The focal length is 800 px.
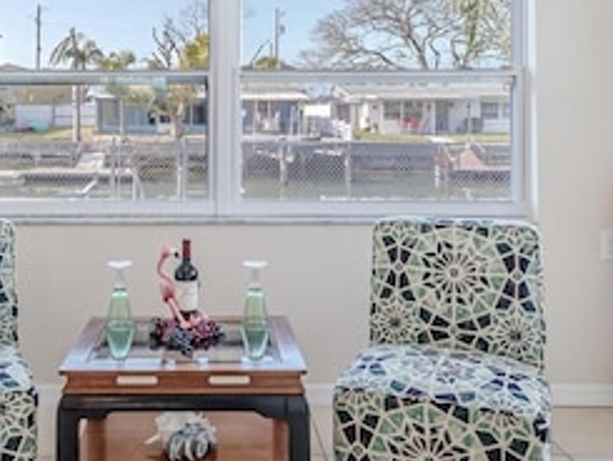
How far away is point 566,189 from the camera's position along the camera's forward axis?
12.2ft

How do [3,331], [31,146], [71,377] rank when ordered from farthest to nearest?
[31,146] > [3,331] > [71,377]

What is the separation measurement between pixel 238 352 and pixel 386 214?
137cm

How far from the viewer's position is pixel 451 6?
373 cm

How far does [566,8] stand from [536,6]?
132mm

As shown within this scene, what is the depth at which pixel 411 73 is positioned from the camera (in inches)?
146

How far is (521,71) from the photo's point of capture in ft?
12.3

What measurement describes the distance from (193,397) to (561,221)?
206cm

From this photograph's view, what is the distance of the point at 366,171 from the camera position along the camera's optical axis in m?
3.75

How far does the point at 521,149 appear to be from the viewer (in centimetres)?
379

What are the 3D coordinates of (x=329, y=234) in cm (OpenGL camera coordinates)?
(9, -1, -363)

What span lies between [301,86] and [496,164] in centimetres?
97

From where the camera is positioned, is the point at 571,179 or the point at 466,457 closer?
the point at 466,457

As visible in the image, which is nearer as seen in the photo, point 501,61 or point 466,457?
point 466,457

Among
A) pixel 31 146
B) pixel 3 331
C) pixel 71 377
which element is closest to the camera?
pixel 71 377

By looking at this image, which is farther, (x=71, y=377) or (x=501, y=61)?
(x=501, y=61)

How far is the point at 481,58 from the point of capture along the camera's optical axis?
12.3 feet

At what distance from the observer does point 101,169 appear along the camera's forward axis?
11.9 ft

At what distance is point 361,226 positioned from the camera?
12.0ft

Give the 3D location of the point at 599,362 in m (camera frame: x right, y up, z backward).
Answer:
(1.29, -0.58, -3.80)

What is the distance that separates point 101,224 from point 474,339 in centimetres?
168

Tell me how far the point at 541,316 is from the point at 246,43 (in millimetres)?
1764

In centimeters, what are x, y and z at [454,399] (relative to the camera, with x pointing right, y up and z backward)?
(40, -47, -235)
